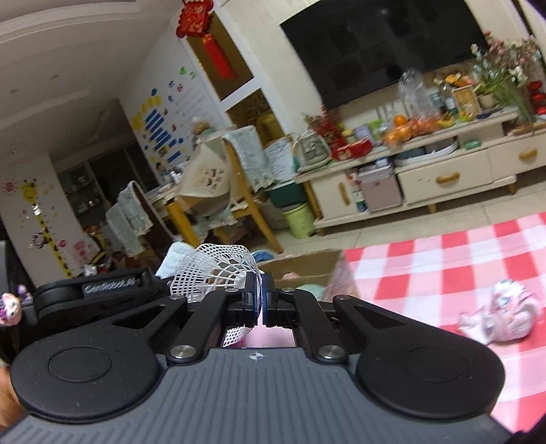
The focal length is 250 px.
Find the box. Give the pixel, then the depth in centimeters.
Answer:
(300, 270), 33.8 centimeters

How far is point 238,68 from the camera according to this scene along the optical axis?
1.504m

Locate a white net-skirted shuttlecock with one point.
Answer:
(212, 273)

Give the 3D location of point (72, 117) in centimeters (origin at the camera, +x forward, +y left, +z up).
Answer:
(224.8, 222.1, 117.2)

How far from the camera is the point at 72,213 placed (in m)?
2.616

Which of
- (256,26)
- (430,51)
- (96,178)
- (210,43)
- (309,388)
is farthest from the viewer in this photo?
(96,178)

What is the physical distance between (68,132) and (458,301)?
3748 millimetres

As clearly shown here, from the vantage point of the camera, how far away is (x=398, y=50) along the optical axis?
0.929m

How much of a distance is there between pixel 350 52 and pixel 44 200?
3503 mm

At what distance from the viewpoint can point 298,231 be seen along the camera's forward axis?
5.182ft

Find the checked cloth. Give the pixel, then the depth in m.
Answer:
(444, 266), 0.276 m

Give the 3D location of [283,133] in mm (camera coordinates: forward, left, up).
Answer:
(1603, -157, 538)

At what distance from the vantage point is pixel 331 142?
132.6 centimetres

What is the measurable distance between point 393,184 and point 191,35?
67.11 inches

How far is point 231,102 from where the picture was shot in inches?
65.74

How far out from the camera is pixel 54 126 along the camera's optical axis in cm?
214.6

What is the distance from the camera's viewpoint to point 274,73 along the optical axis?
1407mm

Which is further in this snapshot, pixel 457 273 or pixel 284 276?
pixel 284 276

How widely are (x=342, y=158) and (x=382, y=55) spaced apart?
0.613 metres

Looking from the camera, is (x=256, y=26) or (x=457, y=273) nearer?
(x=457, y=273)
